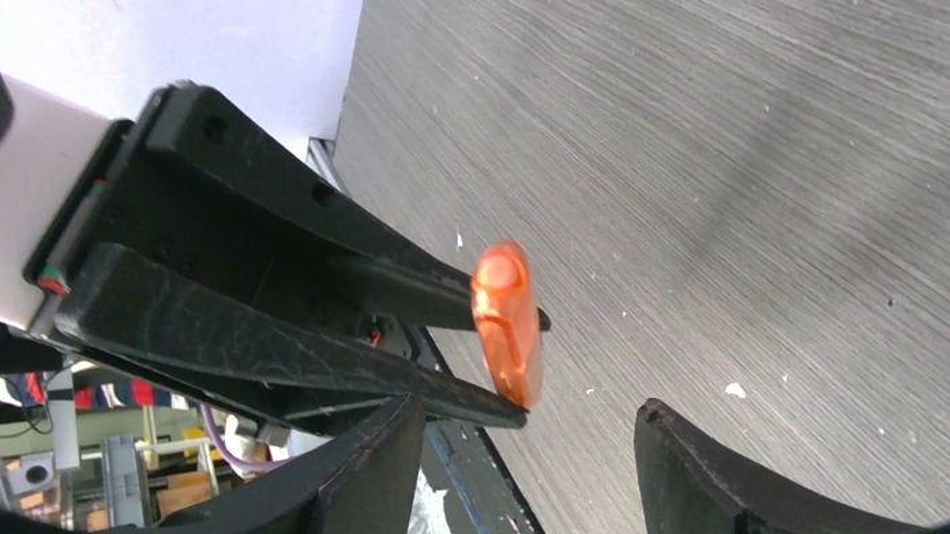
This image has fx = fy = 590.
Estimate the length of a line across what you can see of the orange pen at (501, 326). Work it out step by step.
Actual size ≈ 1.6 cm
Edges: (478, 331), (537, 320)
Size in pixels = √((537 - 478)² + (331 - 320)²) = 60 px
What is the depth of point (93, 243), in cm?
14.0
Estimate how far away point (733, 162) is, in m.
0.279
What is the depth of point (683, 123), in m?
0.301
